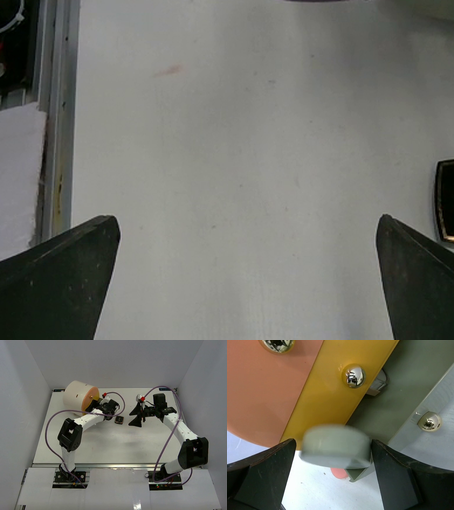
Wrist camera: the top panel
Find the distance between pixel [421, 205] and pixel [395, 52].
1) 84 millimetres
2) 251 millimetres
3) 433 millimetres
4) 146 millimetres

4) 146 millimetres

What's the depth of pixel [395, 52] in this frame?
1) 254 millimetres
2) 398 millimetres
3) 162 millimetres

2) 398 millimetres

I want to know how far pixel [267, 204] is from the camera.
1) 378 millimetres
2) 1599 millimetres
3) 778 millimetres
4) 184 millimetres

1) 378 millimetres

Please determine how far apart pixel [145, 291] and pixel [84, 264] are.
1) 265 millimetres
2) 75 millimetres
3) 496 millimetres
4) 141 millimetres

1) 265 millimetres

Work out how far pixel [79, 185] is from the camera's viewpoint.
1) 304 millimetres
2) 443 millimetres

2) 443 millimetres

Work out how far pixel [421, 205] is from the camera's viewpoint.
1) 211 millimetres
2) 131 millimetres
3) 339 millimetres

3) 339 millimetres

